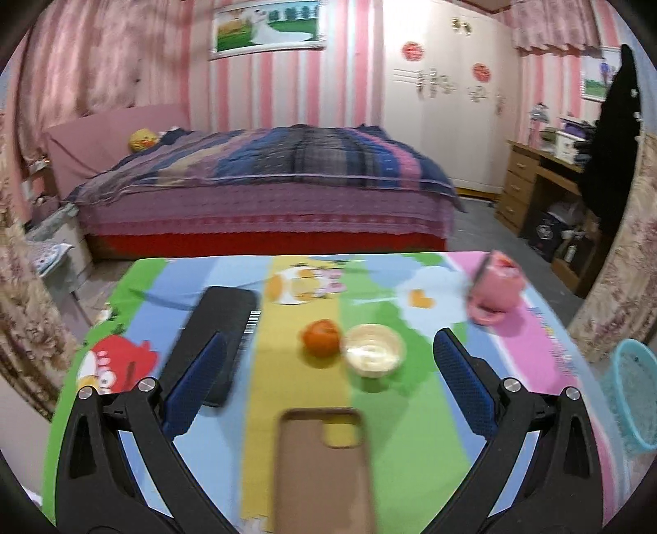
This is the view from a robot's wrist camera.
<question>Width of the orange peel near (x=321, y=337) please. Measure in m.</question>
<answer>0.041 m</answer>
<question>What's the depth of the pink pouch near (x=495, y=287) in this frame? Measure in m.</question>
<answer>0.272 m</answer>
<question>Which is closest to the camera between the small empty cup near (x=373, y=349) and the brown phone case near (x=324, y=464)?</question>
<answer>the brown phone case</answer>
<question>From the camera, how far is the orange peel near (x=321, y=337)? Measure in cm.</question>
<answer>24.8 cm</answer>
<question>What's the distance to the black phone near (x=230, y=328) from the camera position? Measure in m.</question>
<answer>0.259 m</answer>
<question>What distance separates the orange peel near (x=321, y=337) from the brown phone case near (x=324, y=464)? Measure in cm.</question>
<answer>12.7 cm</answer>
